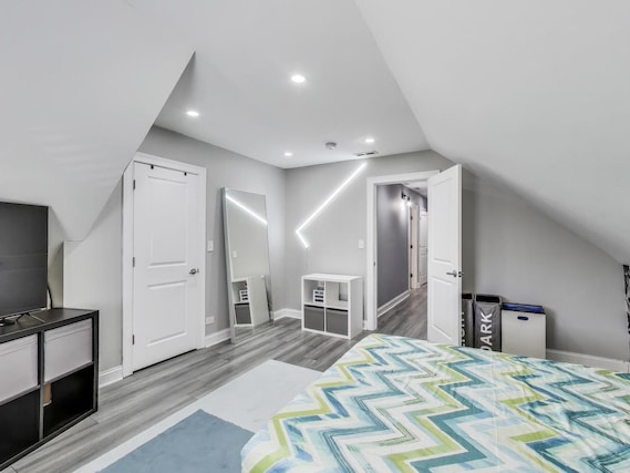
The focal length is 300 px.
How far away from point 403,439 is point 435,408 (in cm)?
27

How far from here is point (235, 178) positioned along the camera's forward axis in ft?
13.3

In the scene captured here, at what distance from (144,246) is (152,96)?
1.58 metres

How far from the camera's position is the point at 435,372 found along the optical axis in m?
1.56

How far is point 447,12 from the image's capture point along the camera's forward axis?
108 cm

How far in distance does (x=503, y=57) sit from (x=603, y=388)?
5.06ft

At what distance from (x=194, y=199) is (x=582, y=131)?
3.41 metres

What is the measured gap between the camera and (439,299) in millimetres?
3252

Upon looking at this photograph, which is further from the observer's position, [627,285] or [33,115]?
[627,285]

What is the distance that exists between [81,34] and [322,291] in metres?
3.51

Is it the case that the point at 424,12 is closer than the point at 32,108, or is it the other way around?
the point at 424,12

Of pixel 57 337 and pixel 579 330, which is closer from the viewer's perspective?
pixel 57 337

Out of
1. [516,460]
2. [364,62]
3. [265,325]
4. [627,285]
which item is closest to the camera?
[516,460]

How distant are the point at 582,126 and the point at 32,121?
2700 mm

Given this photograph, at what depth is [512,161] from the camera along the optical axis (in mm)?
2069

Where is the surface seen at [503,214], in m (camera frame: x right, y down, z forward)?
(2.17, -0.25, 3.34)

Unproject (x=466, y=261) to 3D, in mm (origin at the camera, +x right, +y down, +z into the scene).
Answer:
(1848, 310, 3537)

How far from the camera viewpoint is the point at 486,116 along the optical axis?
66.1 inches

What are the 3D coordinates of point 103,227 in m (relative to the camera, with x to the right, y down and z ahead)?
(-1.93, -0.08, 2.75)

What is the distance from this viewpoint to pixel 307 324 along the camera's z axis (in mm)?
4195

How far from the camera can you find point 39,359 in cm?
195

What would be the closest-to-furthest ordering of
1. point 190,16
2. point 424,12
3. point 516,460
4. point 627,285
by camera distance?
point 516,460 → point 424,12 → point 190,16 → point 627,285

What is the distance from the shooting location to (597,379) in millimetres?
1421
